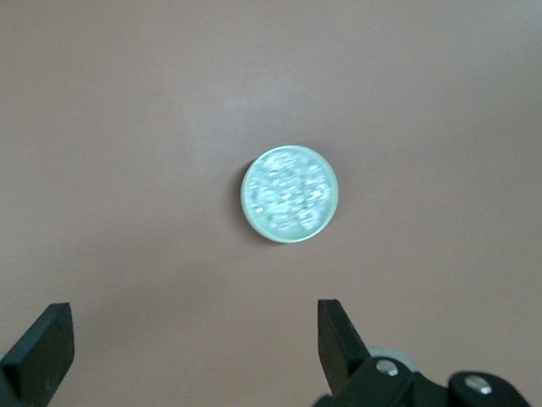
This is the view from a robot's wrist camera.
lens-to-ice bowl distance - 0.596 metres.
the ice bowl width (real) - 0.137 metres.
